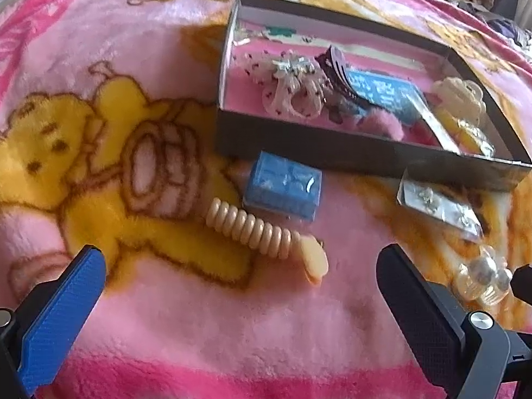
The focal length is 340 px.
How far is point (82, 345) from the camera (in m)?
0.125
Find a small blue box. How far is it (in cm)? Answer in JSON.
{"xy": [283, 185], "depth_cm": 19.3}
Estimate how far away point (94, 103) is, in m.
0.247
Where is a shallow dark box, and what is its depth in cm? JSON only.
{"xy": [240, 134], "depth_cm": 21.9}
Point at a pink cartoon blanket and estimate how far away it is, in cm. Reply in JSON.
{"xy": [216, 386], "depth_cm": 13.5}
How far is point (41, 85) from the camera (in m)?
0.262
